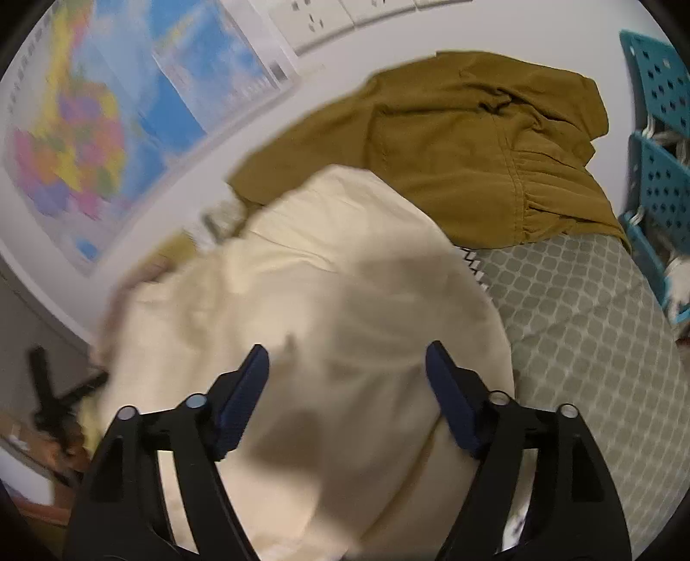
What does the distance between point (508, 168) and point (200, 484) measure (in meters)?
0.217

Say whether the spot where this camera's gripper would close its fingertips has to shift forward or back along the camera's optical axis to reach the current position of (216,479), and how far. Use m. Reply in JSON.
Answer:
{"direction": "back", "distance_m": 0.085}

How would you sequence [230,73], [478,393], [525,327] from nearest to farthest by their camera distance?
[478,393] < [525,327] < [230,73]

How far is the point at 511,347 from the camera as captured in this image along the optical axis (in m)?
0.118

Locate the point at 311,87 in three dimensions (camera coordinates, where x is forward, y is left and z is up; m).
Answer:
(0.276, 0.046, 0.257)

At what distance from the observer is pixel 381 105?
193mm

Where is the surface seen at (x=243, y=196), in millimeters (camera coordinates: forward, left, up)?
(287, 122, 104)

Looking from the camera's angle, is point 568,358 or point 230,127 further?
point 230,127

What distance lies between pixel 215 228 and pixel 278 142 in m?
0.190

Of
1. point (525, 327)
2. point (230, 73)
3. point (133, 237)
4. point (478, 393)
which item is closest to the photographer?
point (478, 393)

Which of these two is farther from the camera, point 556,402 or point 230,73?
point 230,73

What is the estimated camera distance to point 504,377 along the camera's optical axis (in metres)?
0.094

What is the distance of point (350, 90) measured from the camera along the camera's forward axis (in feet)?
0.921

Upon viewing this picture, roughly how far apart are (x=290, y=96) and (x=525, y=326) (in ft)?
1.189

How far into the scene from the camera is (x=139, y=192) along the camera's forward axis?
1.227ft

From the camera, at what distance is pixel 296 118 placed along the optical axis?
31.0cm

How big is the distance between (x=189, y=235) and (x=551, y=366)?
53.5cm

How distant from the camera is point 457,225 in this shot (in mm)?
162

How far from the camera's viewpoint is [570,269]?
119 mm

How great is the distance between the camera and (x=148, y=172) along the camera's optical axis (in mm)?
348

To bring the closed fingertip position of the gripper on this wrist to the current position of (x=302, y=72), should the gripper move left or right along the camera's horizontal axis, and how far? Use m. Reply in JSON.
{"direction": "left", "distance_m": 0.057}

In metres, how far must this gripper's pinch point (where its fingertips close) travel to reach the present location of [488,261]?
0.108

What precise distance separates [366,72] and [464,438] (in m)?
0.373

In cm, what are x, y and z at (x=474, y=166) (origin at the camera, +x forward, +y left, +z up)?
(15.8, -9.0, 8.3)

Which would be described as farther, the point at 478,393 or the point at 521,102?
the point at 521,102

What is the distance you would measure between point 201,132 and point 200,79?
87 mm

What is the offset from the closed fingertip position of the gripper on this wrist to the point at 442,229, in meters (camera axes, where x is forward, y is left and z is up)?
(0.039, -0.064, 0.074)
